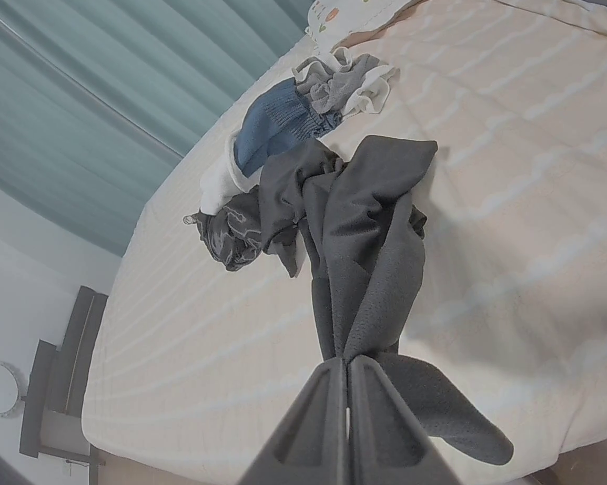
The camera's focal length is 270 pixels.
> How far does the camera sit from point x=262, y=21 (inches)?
Approximately 48.4in.
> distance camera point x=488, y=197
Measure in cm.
21.8cm or so.
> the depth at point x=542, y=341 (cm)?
I'd estimate 14.4cm.
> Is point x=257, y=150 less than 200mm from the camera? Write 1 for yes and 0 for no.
0
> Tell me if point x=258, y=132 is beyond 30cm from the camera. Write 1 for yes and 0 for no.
1
